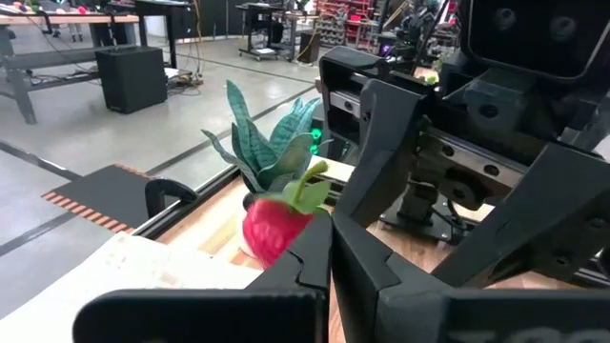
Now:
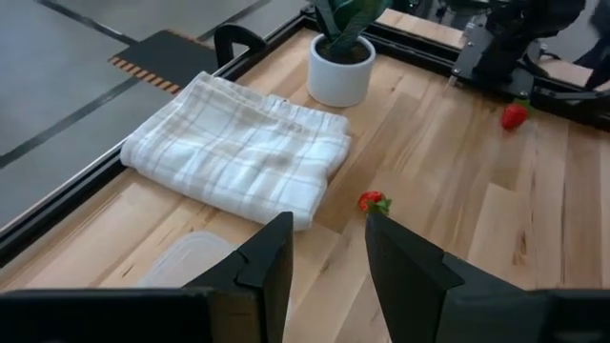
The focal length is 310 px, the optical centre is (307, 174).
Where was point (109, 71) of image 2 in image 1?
[42, 207]
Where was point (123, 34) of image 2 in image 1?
[67, 170]
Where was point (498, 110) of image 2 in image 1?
[427, 253]
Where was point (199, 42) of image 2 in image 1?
[147, 176]
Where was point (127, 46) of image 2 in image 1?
[68, 181]
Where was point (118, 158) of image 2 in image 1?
out of view
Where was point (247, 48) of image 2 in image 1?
[178, 199]
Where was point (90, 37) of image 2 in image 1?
[28, 173]
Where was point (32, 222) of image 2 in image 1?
out of view
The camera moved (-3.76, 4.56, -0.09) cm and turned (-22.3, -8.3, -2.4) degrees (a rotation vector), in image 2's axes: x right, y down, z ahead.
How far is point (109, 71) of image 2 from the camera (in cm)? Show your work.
Same point in image 1: (42, 207)
Lens distortion: small
With the camera's turn undone = (42, 207) rotated by (22.3, 8.3, 2.4) degrees = (105, 77)
Disparity in y = 77 − 71 = 6 px, too small to triangulate
Depth by eye ≈ 189.6 cm
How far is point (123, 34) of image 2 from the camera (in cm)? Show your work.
Same point in image 1: (67, 170)
Lens distortion: small
With the camera's turn undone = (67, 170) rotated by (22.3, 8.3, 2.4) degrees = (118, 39)
Disparity in x = 118 − 123 = -5 px, too small to triangulate
Depth by eye ≈ 218.8 cm
